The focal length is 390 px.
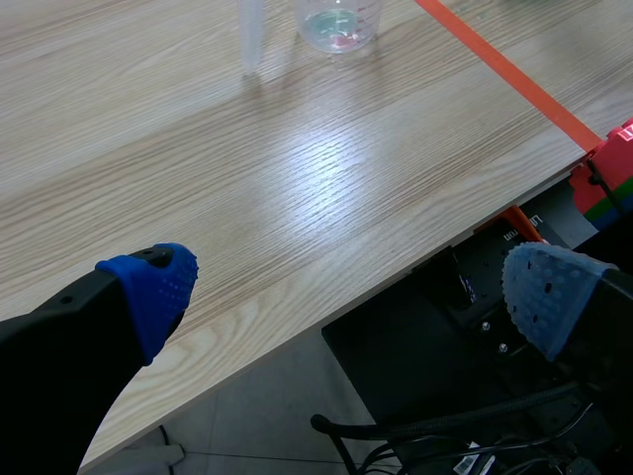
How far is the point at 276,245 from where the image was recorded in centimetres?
27.2

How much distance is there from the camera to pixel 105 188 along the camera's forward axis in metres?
0.293

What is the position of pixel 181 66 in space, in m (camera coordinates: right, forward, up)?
(-0.124, 0.345, 0.160)

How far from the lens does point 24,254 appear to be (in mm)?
271

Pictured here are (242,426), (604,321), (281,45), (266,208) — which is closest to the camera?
(604,321)

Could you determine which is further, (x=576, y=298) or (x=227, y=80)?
(x=227, y=80)

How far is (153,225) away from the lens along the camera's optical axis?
28.0 cm

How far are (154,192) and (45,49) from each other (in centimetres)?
20.3

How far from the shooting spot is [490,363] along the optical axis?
44.9cm

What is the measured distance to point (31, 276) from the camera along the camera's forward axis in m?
0.264

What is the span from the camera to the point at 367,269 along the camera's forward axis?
26.4 cm

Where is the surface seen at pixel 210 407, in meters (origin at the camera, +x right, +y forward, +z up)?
(-0.253, 0.892, -0.373)

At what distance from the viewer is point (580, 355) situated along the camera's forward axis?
0.315 feet

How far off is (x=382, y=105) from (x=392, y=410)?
13.13 inches

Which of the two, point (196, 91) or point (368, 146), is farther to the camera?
point (196, 91)

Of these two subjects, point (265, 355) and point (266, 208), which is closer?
point (265, 355)

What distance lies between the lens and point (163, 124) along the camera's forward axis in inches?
12.52

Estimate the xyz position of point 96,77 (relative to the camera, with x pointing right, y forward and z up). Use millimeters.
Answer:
(-198, 341, 149)

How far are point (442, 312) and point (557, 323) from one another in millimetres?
393

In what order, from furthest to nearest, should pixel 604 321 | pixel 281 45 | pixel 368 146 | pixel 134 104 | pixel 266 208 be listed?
pixel 281 45
pixel 134 104
pixel 368 146
pixel 266 208
pixel 604 321

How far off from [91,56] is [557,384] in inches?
22.03

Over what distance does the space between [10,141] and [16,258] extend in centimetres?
11.1

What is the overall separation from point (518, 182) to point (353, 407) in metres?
0.735
